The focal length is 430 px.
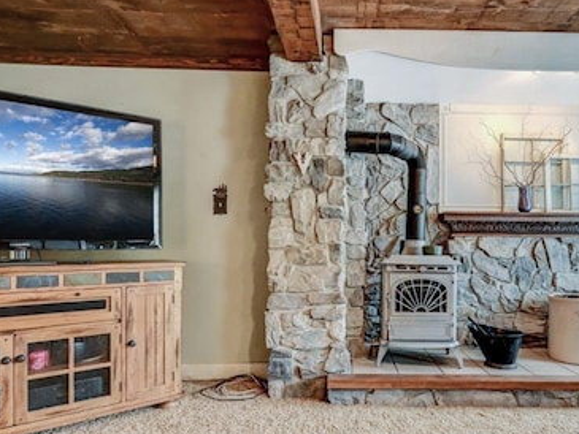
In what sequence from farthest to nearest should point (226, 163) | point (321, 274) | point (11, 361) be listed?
point (226, 163) → point (321, 274) → point (11, 361)

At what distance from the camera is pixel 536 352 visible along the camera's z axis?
2972 mm

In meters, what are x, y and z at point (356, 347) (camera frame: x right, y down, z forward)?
(0.51, 0.98, 3.14)

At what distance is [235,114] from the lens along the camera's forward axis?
3186 millimetres

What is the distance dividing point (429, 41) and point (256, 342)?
2272 millimetres

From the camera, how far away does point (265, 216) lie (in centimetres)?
309

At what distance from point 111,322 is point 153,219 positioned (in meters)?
0.67

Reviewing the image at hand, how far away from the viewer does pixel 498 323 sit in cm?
322

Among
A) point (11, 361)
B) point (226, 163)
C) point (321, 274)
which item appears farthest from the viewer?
point (226, 163)

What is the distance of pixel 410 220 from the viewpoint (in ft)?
10.4

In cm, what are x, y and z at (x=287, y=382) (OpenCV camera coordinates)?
(0, 102, 265)

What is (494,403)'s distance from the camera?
2346mm

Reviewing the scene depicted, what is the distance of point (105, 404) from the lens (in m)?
2.42

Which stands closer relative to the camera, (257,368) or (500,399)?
(500,399)

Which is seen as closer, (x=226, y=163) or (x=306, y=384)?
(x=306, y=384)

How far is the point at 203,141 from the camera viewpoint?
3.20m

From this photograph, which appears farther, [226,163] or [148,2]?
[226,163]

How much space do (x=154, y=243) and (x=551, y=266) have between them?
9.69 ft

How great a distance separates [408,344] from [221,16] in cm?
229

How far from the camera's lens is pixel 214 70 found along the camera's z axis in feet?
10.6

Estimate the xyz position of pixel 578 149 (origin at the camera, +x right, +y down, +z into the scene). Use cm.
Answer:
(240, -57, 329)

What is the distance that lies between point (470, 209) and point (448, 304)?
40.9 inches

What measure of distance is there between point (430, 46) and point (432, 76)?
0.34 metres
